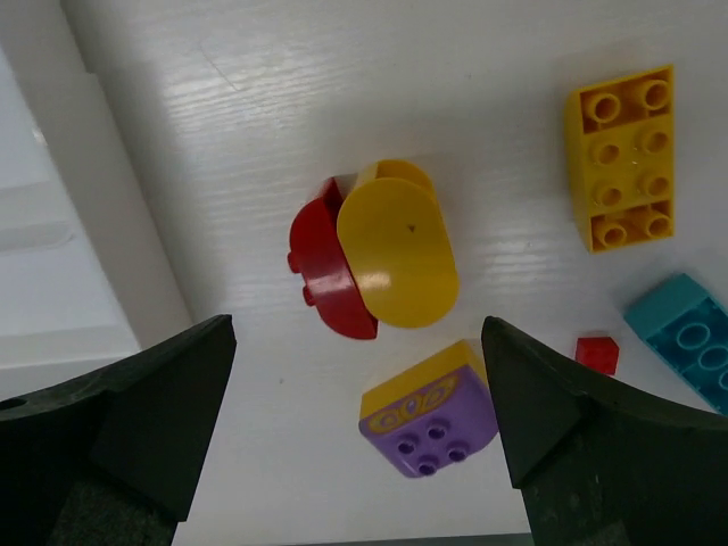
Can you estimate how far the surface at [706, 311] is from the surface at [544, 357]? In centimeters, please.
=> 12.1
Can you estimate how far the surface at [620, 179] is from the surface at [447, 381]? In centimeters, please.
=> 10.8
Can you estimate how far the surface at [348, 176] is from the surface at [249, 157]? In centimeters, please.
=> 4.2
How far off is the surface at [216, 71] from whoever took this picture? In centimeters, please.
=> 17.3
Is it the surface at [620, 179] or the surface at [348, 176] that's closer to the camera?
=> surface at [620, 179]
